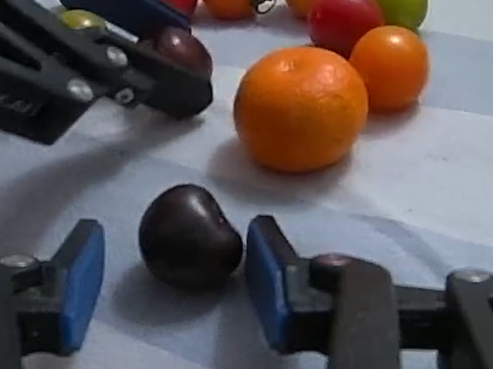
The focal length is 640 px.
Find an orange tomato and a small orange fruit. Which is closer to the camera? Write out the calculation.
Orange tomato: at (389, 57), depth ≈ 19.9 cm
Small orange fruit: at (303, 100), depth ≈ 17.4 cm
Compare the depths: 17.4 < 19.9
Closer to the camera: small orange fruit
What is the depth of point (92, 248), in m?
0.125
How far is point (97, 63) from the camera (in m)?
0.161
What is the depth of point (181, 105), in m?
0.208
